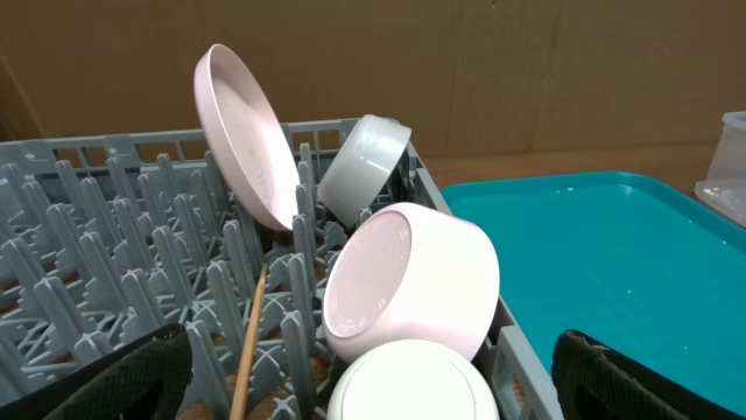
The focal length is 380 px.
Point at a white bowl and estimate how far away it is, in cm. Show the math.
Position in the image: (364, 163)
Endpoints: (333, 213), (389, 122)
Size in pixels = sqrt((389 - 333)**2 + (213 - 122)**2) = 107 px
True size ~ 10.0 cm
Depth = focal length * true size / size in pixels = 380 * 10.0 / 107 = 35.5 cm
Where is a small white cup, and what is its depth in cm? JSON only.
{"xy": [413, 286], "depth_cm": 18.5}
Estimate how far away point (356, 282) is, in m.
0.225
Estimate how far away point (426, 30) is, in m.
0.520
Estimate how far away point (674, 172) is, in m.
0.562
